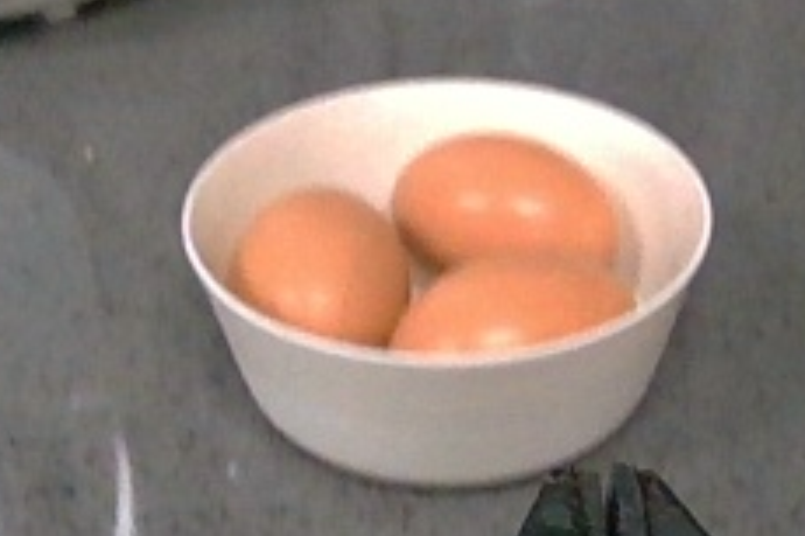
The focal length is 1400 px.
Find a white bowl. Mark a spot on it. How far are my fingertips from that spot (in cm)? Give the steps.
Where the fingertips would meet: at (564, 510), depth ≈ 10.0 cm
White bowl: at (432, 422), depth ≈ 28.1 cm
Ahead = object depth - fingertip depth = 28.1 - 10.0 = 18.1 cm
Right of the fingertips ≈ -1.2 cm
Down from the fingertips ≈ 2.3 cm
Straight-line distance = √(ahead² + right² + down²) = √(18.1² + (-1.2)² + 2.3²) = 18.3 cm
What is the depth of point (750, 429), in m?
0.320
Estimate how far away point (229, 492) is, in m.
0.302
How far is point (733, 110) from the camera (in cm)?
45.9
